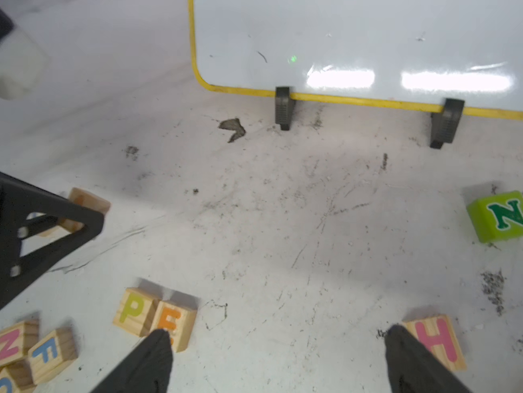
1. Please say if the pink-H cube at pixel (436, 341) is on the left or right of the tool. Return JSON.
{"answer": "right"}
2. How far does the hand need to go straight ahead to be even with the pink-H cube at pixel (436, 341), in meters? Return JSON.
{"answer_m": 0.058}
